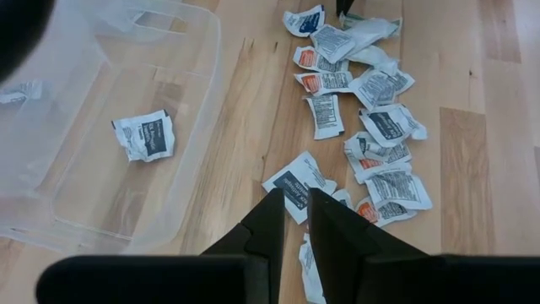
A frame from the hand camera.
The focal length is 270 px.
Q1. What depth does the camera see the white wrapper seen at [302, 22] at? Measure in cm.
A1. 31.4

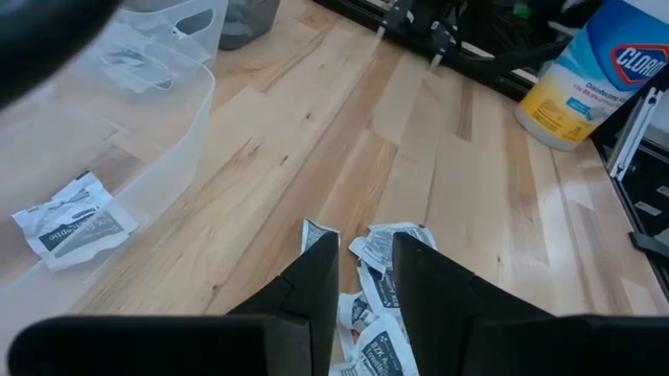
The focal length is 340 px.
Q2. What depth does the camera see the white packet seen at [52, 219] at? Measure in cm.
A2. 19.0

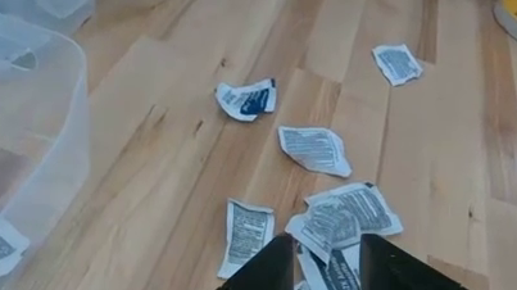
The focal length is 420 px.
Q3. What depth does the camera see the white packet seen at [312, 146] at? Measure in cm.
A3. 31.1

